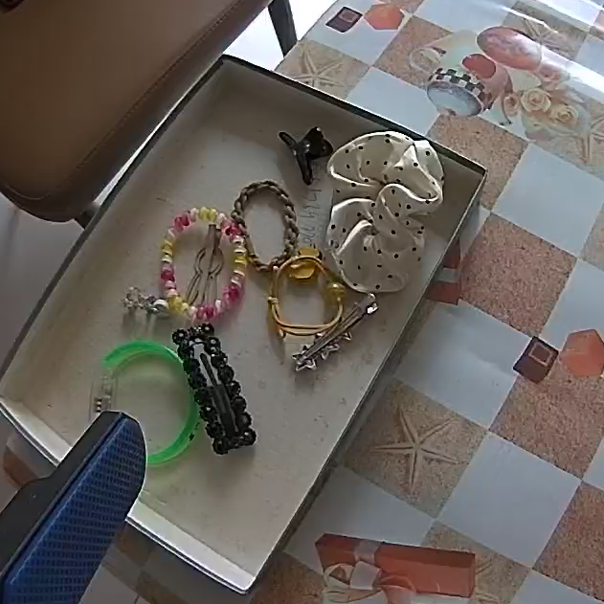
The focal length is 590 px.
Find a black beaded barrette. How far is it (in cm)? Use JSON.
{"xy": [216, 393], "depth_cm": 33.0}
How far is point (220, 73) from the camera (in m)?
0.407
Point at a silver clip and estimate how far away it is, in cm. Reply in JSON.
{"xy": [328, 342], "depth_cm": 35.0}
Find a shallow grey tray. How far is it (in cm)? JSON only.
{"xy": [227, 510], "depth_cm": 31.9}
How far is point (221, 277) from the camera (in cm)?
37.0
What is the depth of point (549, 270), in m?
0.378
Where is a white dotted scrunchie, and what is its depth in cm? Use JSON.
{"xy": [387, 178], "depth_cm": 36.2}
